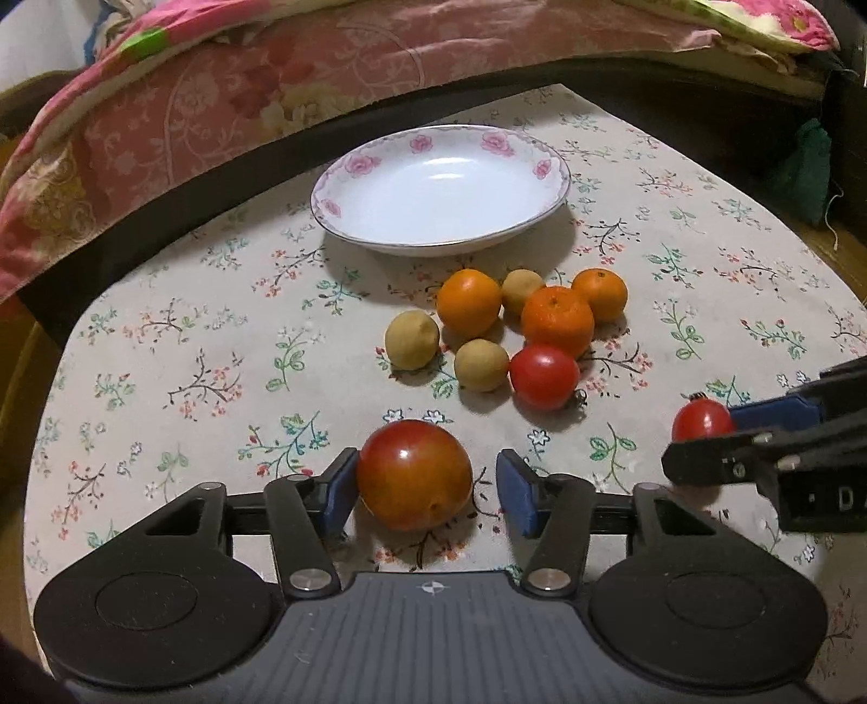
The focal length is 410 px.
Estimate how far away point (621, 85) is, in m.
0.40
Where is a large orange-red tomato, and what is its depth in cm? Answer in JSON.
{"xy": [413, 475], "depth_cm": 13.4}
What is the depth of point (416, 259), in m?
0.26
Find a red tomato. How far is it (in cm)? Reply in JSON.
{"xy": [543, 375], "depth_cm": 16.8}
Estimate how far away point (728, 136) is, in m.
0.54
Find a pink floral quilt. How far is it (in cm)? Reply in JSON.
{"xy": [203, 82], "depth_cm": 24.4}
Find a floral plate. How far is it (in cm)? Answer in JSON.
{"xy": [440, 189], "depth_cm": 29.7}
